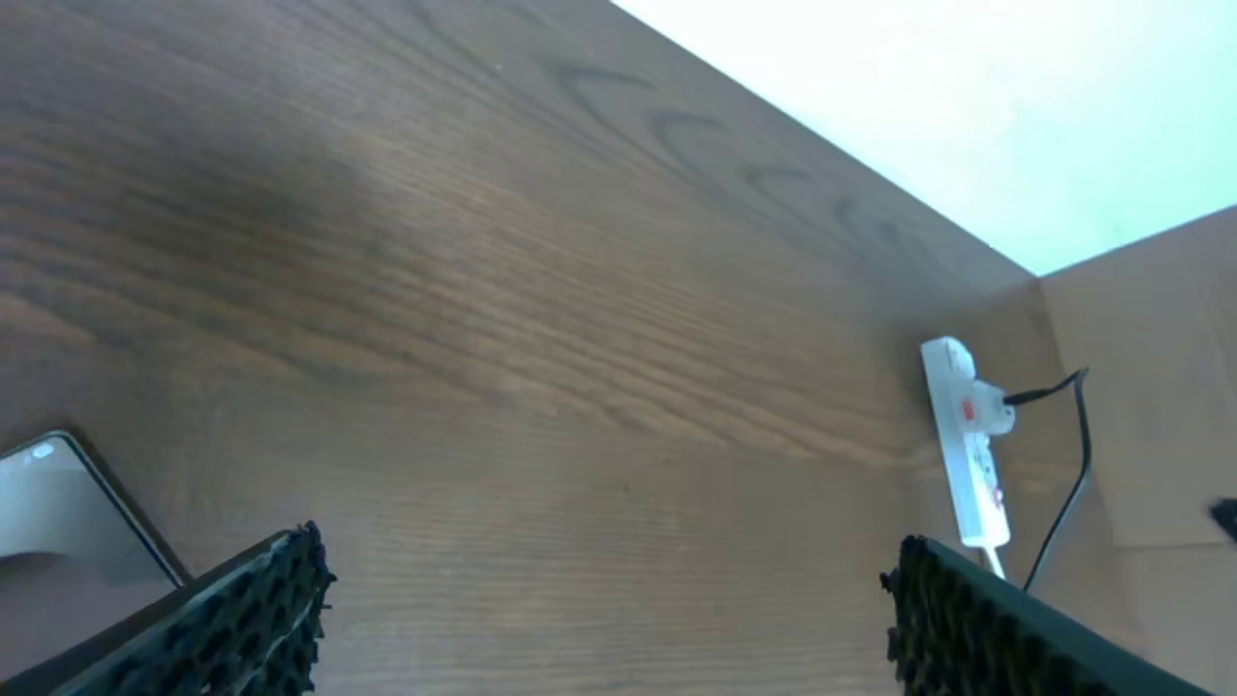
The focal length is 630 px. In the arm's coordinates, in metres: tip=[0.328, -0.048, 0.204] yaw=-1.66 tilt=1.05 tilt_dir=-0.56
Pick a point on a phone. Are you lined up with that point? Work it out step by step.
Phone: at (87, 563)
Where the gripper would land, going straight down: (287, 607)
Error right in the image ≈ -0.066 m
Error up in the image ≈ 0.011 m
Image right, in the arm's axes = (cos(yaw), sin(yaw)) = (cos(-1.66), sin(-1.66)) = (-0.089, -0.996)
Image up, in the arm's axes = (-sin(yaw), cos(yaw)) = (0.996, -0.089)
Move = error right * image right + error up * image up = -0.066 * (-0.089, -0.996) + 0.011 * (0.996, -0.089) = (0.017, 0.065) m
Target = tip + move = (0.328, -0.048) + (0.017, 0.065) = (0.345, 0.017) m
Distance to move = sqrt(0.017^2 + 0.065^2) = 0.067 m
Lined up (within 0.02 m)? 0.067 >= 0.02, so no
